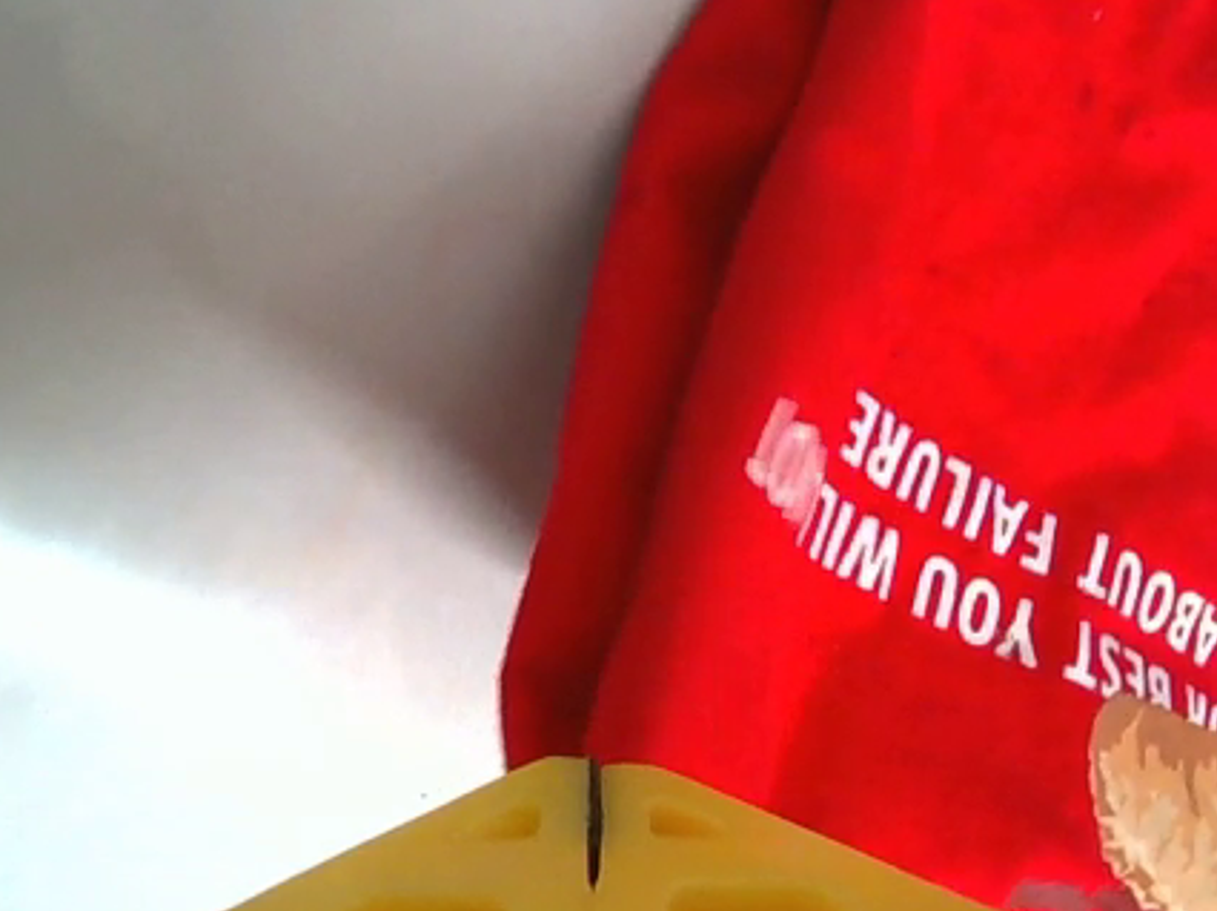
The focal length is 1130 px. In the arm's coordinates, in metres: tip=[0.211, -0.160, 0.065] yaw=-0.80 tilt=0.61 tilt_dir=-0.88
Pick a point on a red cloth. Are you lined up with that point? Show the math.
Red cloth: pixel (1038, 233)
Where the gripper would land if lowered vertically: (342, 536)
Offset right in the image ~ 0.093 m
Offset up in the image ~ 0.023 m
Image right, in the arm's axes = (cos(yaw), sin(yaw)) = (cos(-0.80), sin(-0.80)) = (0.697, -0.717)
Image up, in the arm's axes = (-sin(yaw), cos(yaw)) = (0.717, 0.697)
Move = offset right * image right + offset up * image up = 0.093 * (0.697, -0.717) + 0.023 * (0.717, 0.697) = (0.081, -0.051) m
Goal = tip + move = (0.211, -0.160) + (0.081, -0.051) = (0.292, -0.211) m
Length of the move = sqrt(0.081**2 + (-0.051)**2) = 0.096 m
Lined up (within 0.02 m)? 0.096 >= 0.02, so no
